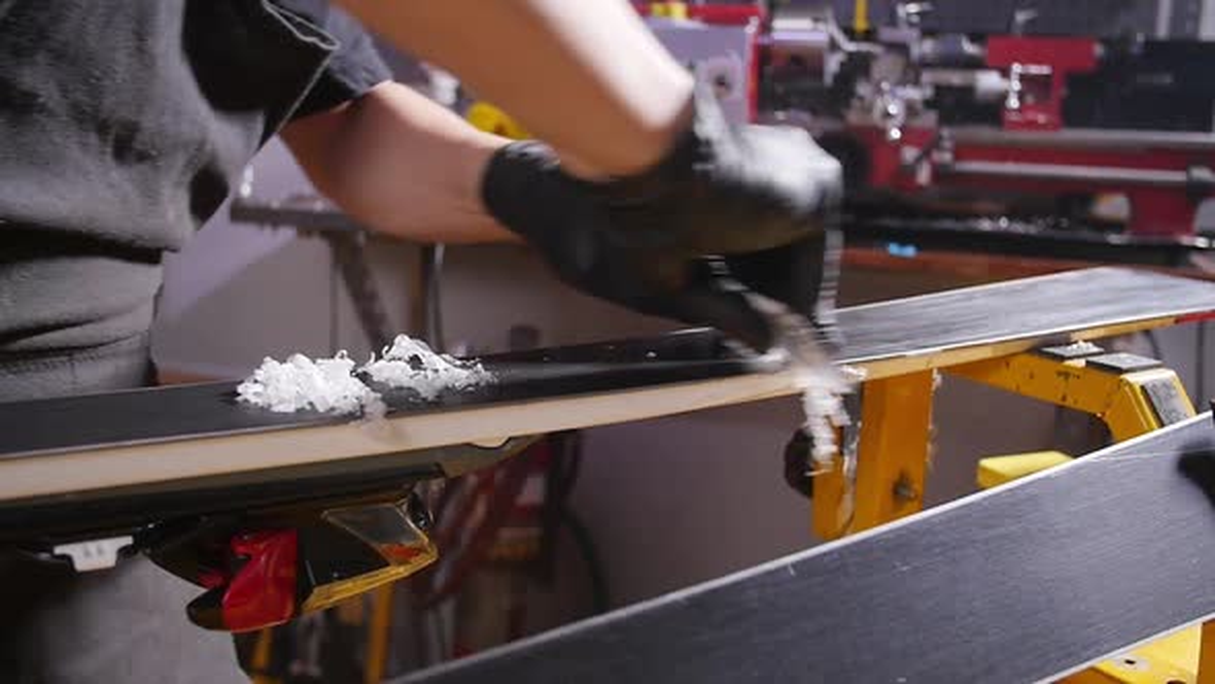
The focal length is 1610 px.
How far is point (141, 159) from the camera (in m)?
1.115
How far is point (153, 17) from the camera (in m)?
1.080
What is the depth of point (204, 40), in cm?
115.7
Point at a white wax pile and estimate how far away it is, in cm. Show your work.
Location: (349, 388)
Edges: (237, 390), (484, 369)
Span in the image = √((484 - 237)² + (390 - 369)²) = 248 px
Actual span ≈ 16.0 cm
Distance from the camera = focal length × actual span / span in the image = 1610 × 16.0 / 248 = 103.9 cm
